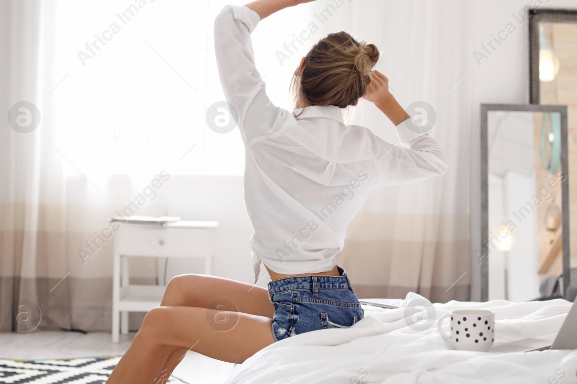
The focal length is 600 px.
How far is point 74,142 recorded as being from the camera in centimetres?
337

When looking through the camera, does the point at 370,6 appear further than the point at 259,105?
Yes

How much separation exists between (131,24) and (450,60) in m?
1.79

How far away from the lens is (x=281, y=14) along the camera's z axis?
3.41m

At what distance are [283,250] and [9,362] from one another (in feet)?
6.00

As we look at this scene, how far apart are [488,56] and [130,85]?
204 centimetres

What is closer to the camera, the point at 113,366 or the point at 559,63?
the point at 113,366

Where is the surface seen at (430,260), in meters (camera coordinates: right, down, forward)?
(0.79, 0.38, 3.26)

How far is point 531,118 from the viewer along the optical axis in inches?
128

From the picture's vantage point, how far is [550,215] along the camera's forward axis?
320 cm

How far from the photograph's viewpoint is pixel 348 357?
1099 mm

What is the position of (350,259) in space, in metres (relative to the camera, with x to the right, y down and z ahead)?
(0.34, 0.38, 3.30)

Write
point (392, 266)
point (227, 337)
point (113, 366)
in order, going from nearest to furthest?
point (227, 337) < point (113, 366) < point (392, 266)

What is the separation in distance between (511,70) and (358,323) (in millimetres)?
2577

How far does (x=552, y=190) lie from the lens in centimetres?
321

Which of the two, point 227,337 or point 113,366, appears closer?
point 227,337

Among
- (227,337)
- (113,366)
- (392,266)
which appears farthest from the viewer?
(392,266)

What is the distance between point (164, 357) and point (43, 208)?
2305mm

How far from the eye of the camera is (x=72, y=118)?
3.37 meters

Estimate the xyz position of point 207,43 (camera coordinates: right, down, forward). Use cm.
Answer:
(-46, -83, 342)

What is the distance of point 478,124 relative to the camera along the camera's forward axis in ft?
11.1

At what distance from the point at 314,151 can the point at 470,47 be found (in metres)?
2.41

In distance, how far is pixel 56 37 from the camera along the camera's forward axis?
338 cm
